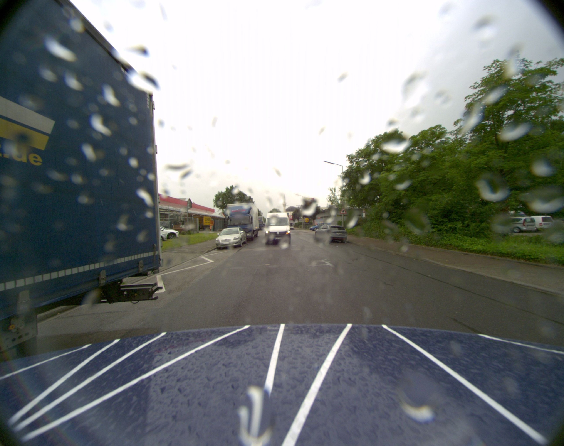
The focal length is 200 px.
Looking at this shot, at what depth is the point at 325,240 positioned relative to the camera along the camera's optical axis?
16.6 meters

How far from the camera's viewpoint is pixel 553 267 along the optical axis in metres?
6.18

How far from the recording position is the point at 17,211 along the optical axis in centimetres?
147

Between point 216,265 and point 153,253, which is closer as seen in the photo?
point 153,253

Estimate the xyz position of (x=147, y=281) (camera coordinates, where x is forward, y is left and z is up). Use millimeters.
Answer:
(2803, 1922, -796)

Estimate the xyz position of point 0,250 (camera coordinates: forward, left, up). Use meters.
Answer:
(1.38, 1.97, -0.18)

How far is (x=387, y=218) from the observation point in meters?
15.8

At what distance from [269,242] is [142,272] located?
39.4ft

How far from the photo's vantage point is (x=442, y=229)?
422 inches

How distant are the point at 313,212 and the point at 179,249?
38942 millimetres

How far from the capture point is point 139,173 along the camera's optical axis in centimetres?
277

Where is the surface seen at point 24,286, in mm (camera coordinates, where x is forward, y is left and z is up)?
(1492, 1951, -461)

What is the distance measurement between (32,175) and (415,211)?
15.2 meters

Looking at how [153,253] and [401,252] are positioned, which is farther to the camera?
[401,252]

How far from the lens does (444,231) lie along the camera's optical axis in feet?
34.8

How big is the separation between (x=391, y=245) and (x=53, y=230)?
15.5 meters

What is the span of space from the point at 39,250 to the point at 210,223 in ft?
193

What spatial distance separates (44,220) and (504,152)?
50.2 ft

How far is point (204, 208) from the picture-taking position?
80.0 metres

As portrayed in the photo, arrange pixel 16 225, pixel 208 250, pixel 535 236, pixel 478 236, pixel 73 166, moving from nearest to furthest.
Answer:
1. pixel 16 225
2. pixel 73 166
3. pixel 535 236
4. pixel 478 236
5. pixel 208 250

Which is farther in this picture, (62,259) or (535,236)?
(535,236)

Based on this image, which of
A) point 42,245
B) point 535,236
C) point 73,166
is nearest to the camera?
point 42,245

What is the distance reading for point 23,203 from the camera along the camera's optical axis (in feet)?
4.95
